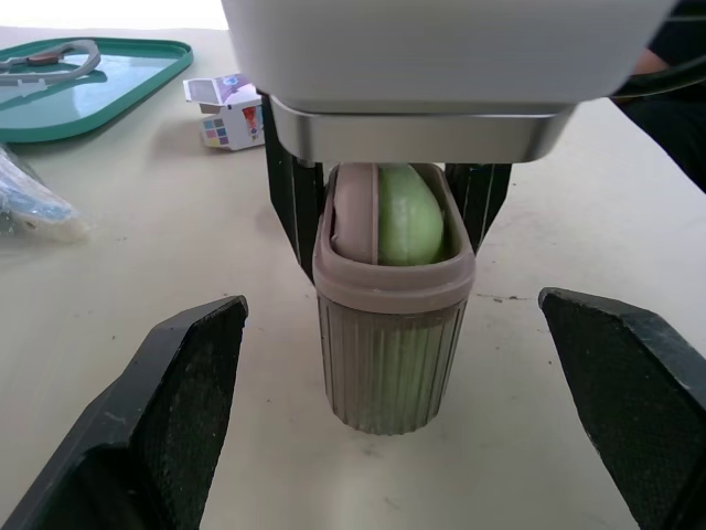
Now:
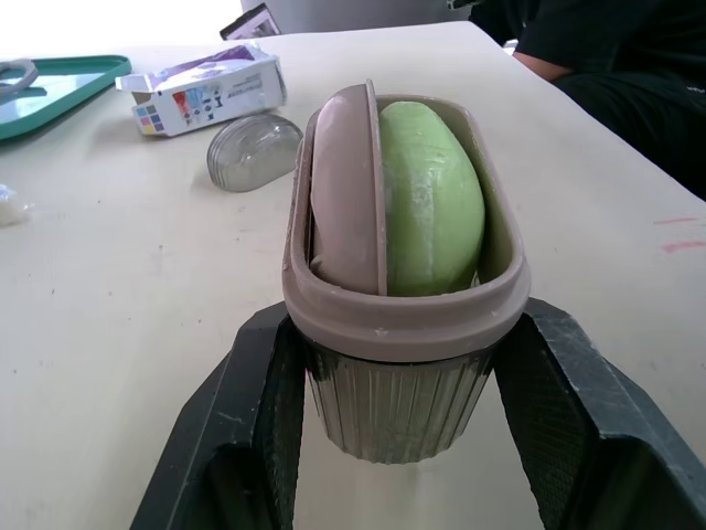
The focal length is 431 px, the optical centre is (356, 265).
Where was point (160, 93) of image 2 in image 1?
[230, 107]
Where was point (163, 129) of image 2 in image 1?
[228, 143]
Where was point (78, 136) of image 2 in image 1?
[139, 137]
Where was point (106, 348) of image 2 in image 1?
hidden
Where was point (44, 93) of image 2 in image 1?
[104, 79]
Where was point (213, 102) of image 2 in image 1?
hidden
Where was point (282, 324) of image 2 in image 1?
on the gripper
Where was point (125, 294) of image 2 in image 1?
hidden
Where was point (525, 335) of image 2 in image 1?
on the gripper
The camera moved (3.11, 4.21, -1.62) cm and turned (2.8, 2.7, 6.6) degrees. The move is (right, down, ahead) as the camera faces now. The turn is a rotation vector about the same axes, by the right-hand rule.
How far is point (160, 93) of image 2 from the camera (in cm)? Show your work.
Match in image 1: (230, 107)
Lens distortion: small
Without the rotation = (230, 107) rotated by (-2.8, -2.7, -6.6) degrees = (194, 145)
Shift in y = 145 - 93 = 52 px
Pixels from centre = 145 - 265 = -120 px
Depth = (focal length × move down - pixels from centre × move ahead) / shift = (431 × 4.21 - (-120) × (-1.62)) / 52 = (1814.51 - 194.4) / 52 = 1620.11 / 52 = 31.2 cm
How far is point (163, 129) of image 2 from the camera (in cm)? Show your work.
Match in image 1: (228, 143)
Lens distortion: small
Without the rotation = (228, 143) rotated by (-2.8, -2.7, -6.6) degrees = (195, 180)
Shift in y = 180 - 129 = 51 px
Pixels from centre = 180 - 265 = -85 px
Depth = (focal length × move down - pixels from centre × move ahead) / shift = (431 × 4.21 - (-85) × (-1.62)) / 51 = (1814.51 - 137.7) / 51 = 1676.81 / 51 = 32.9 cm
